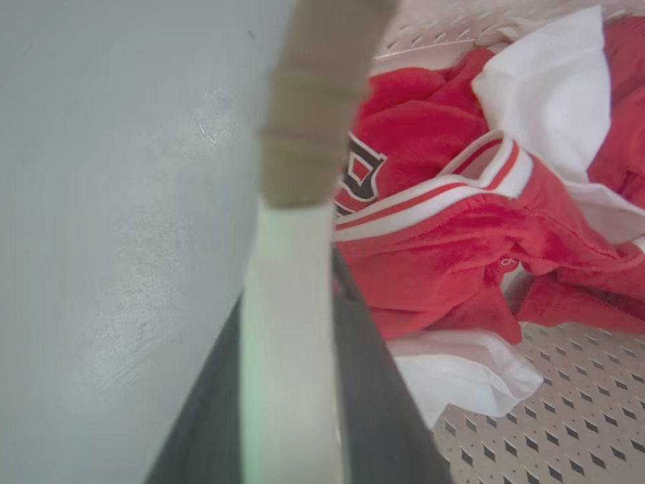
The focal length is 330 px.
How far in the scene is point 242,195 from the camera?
0.659 feet

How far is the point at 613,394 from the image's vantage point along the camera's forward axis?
0.688ft

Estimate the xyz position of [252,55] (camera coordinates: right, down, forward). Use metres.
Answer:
(-0.039, -0.104, 0.178)

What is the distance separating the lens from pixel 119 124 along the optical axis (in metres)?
0.18

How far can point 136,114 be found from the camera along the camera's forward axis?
0.18 metres

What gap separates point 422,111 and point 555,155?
7.0 cm

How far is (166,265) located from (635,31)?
0.957ft

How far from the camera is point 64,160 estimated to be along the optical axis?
0.18 m

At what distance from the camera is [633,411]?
0.20 meters

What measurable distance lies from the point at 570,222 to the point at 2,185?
0.990 feet

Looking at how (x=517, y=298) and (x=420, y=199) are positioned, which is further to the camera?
(x=517, y=298)

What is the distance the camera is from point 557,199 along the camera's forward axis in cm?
14.5

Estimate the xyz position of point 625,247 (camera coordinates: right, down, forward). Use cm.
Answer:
(13.3, 0.2, 14.5)

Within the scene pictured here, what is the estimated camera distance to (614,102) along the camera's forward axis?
0.17 m

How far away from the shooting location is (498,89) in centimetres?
15.8

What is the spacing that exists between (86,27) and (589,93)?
0.26 meters

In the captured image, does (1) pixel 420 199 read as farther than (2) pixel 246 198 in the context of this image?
No

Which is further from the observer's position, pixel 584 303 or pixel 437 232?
pixel 584 303

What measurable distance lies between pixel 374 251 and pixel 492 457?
149 millimetres

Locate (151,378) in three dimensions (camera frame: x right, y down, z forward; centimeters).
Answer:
(-12.0, 9.6, 22.7)

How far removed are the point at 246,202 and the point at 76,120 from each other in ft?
0.35
